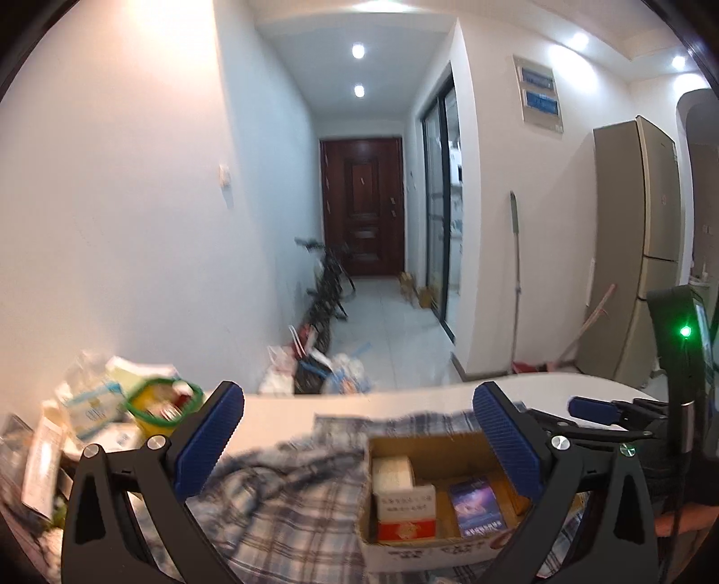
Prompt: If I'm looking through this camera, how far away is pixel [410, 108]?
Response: roughly 2.86m

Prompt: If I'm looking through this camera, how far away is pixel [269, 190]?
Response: roughly 1.70m

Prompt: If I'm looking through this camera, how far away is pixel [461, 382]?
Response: roughly 1.70m

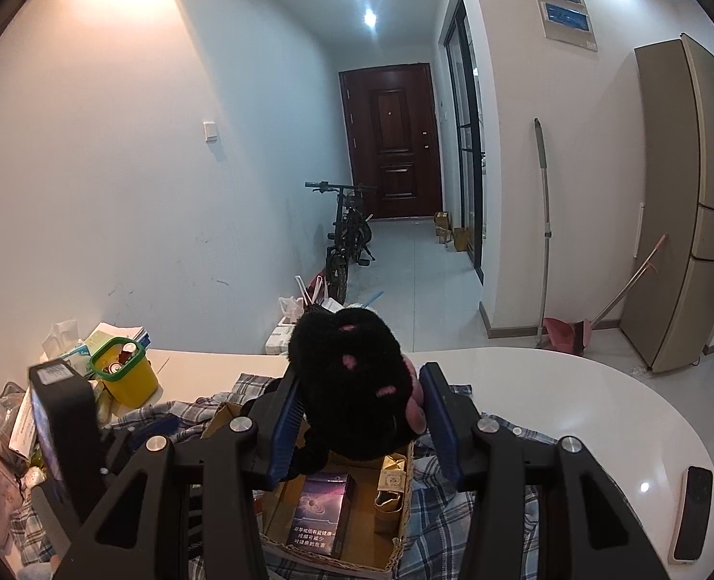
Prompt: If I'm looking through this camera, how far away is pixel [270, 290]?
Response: roughly 1.67m

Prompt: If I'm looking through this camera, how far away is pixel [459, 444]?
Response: roughly 0.07m

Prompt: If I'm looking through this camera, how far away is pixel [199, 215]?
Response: roughly 1.06m

